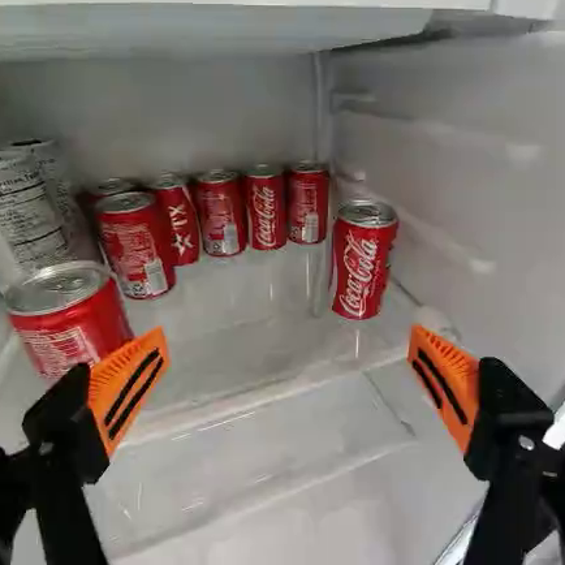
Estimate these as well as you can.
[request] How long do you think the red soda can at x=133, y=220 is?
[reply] Best guess, 11.0 cm.
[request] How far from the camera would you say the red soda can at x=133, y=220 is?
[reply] Estimated at 29.1 cm.
